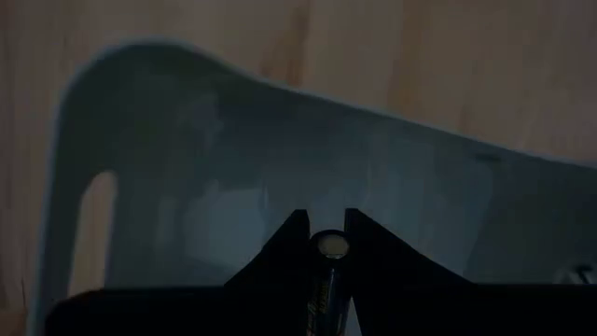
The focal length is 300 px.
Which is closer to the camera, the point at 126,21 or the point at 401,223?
the point at 126,21

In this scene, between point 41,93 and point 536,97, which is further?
point 536,97

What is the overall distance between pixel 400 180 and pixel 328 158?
1.77 inches

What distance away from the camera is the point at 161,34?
140 mm

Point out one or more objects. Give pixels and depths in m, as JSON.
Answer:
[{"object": "battery", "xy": [331, 249], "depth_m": 0.082}]

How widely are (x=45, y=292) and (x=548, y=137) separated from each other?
299 millimetres

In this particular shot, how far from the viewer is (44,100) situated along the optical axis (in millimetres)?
138

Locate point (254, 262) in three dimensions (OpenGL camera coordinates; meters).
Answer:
(-0.010, -0.021, -0.068)

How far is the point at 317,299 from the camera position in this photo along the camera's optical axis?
0.280 ft

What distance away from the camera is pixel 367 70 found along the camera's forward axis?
0.519ft

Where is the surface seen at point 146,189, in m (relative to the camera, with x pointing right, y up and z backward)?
(-0.078, -0.009, -0.153)

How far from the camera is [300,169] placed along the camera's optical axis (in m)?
0.163

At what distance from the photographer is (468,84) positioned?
0.552ft

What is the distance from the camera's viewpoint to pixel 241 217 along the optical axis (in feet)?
0.537

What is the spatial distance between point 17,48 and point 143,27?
0.054m

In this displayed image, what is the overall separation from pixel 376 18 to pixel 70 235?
192 millimetres

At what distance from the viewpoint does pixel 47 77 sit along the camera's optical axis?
0.136 metres
